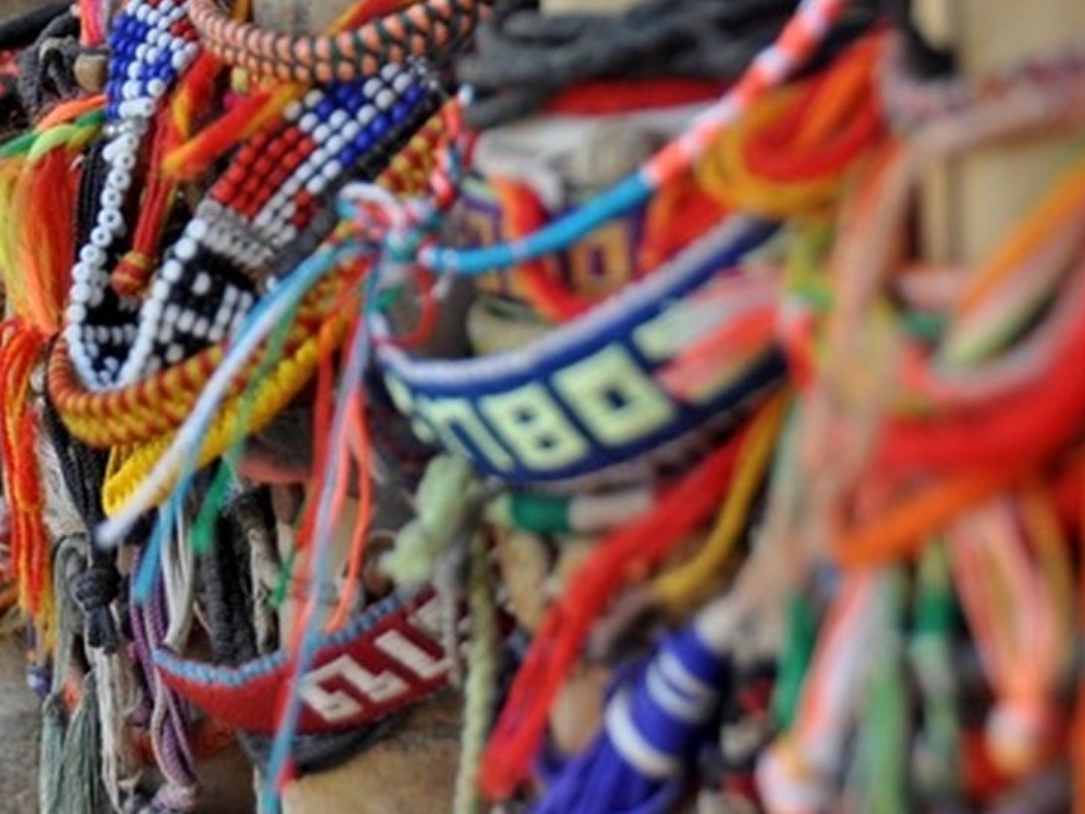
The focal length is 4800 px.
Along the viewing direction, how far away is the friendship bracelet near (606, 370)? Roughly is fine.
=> Close to 0.92 m.
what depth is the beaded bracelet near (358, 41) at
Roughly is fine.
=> It's 1.03 m away.
